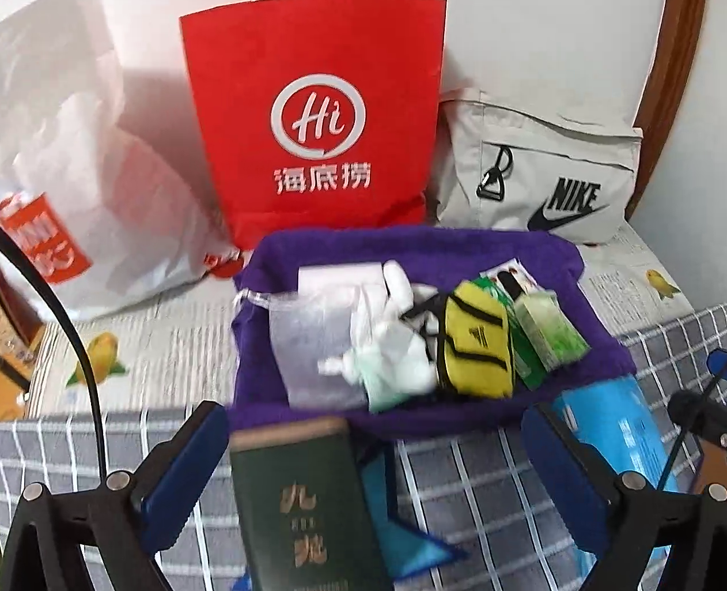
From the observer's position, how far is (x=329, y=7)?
0.703 feet

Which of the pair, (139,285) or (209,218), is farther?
(209,218)

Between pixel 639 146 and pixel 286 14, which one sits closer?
pixel 286 14

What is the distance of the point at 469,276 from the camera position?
377 mm

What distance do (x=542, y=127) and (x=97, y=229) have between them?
0.465 meters

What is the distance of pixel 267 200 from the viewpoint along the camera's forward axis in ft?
1.158

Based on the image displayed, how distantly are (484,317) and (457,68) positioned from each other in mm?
343

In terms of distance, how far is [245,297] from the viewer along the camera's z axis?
0.297m

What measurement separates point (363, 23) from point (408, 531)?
0.396 metres

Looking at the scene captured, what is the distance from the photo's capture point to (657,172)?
0.496m

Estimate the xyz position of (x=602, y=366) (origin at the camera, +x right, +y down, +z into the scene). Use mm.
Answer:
(225, 66, 275)

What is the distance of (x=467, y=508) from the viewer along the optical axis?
0.225 metres

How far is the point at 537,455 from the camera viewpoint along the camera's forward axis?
0.092 metres

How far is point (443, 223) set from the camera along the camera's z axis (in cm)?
42.8

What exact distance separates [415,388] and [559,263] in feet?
0.758

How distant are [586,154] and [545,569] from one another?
0.452m

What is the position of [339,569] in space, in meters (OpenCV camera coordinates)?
(-0.015, 0.150, 0.151)

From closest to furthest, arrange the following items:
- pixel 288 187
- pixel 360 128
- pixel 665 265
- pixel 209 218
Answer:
1. pixel 360 128
2. pixel 288 187
3. pixel 209 218
4. pixel 665 265

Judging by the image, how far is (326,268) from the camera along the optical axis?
33.3 cm

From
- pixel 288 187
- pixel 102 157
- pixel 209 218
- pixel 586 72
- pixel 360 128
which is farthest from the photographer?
pixel 586 72

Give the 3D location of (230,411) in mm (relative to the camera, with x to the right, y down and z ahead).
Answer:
(-90, 77, 219)

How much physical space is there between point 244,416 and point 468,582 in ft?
0.662

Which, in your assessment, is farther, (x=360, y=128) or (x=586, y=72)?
(x=586, y=72)
